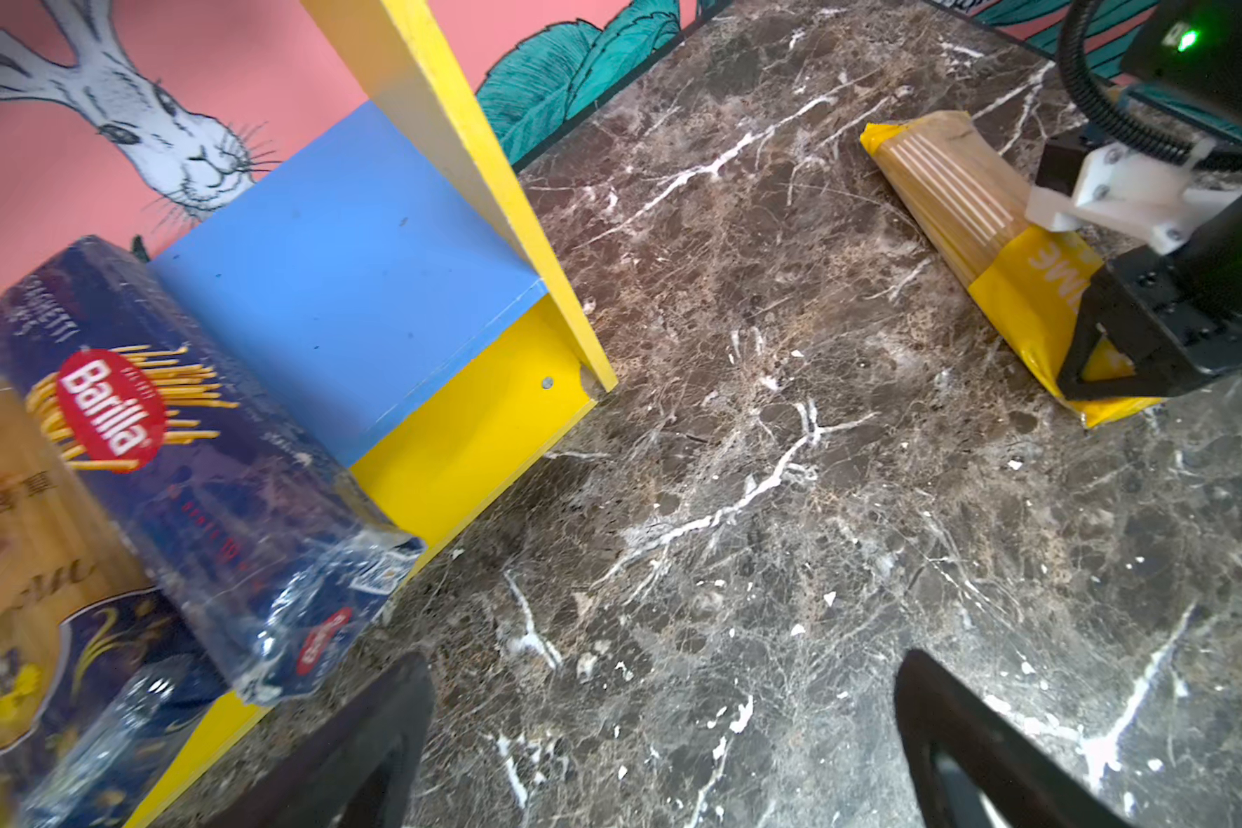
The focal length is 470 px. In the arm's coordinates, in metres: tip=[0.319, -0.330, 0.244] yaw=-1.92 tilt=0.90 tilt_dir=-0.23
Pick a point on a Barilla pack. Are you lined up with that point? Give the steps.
Barilla pack: at (145, 436)
Going straight down, the gripper lands at: (710, 647)
Gap right in the picture ≈ -0.216 m
Gap up in the picture ≈ 0.079 m
Picture right, in the arm's axes = (cos(yaw), sin(yaw)) = (cos(-1.92), sin(-1.92)) = (-0.342, -0.940)
Picture up, in the arm's axes = (-sin(yaw), cos(yaw)) = (0.940, -0.342)
Move = gap right * picture right + gap up * picture up = -0.216 * (-0.342, -0.940) + 0.079 * (0.940, -0.342) = (0.148, 0.176) m
Target = tip + move = (0.319, -0.330) + (0.148, 0.176) = (0.467, -0.154) m
Distance to move = sqrt(0.148^2 + 0.176^2) = 0.230 m
Lined up (within 0.02 m)? 0.230 >= 0.02, so no
